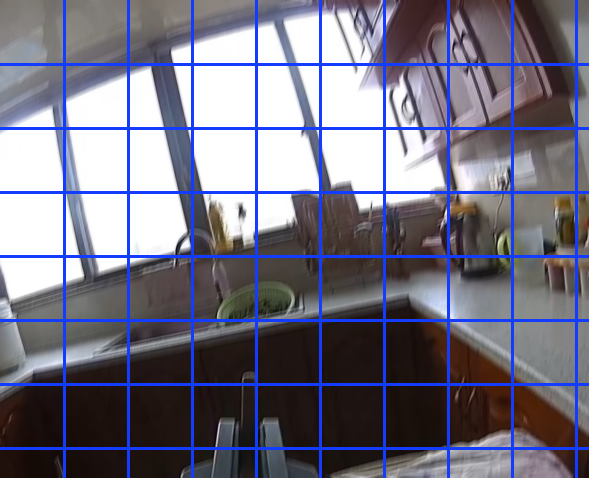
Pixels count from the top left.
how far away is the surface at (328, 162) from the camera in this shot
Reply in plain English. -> 2.06 metres, roughly.
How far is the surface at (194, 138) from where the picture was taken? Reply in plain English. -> 2.07 metres.
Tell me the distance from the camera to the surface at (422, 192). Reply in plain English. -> The depth is 2.02 metres.
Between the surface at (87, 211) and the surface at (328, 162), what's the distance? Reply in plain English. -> Around 1.33 metres.
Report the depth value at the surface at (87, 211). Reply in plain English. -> Around 2.07 metres.
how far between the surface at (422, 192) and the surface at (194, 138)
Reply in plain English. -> Best guess: 1.20 metres.
